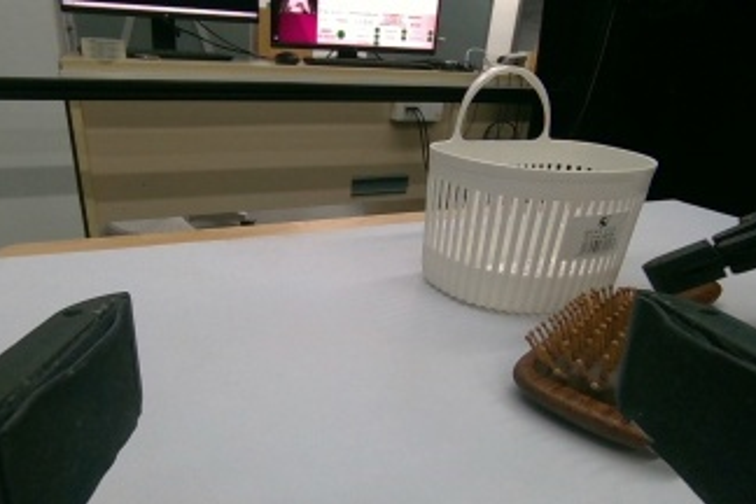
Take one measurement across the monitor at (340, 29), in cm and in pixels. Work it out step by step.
Real size ~ 60.4 cm
Opposite edges: (271, 29), (437, 29)
Apparent size = 437 - 271 = 166 px
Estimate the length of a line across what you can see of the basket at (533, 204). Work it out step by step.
Real size ~ 14.3 cm
Opposite edges: (429, 161), (631, 234)
Apparent size = sqrt((631 - 429)**2 + (234 - 161)**2) = 215 px
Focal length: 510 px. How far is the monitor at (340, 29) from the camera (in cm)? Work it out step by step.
Depth = focal length * real size / apparent size = 510 * 60.4 / 166 = 185.6 cm
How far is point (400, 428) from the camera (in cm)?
23.6
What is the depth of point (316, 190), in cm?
161.4
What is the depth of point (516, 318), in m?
0.343
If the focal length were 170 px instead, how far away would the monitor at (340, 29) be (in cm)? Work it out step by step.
Depth = focal length * real size / apparent size = 170 * 60.4 / 166 = 61.9 cm
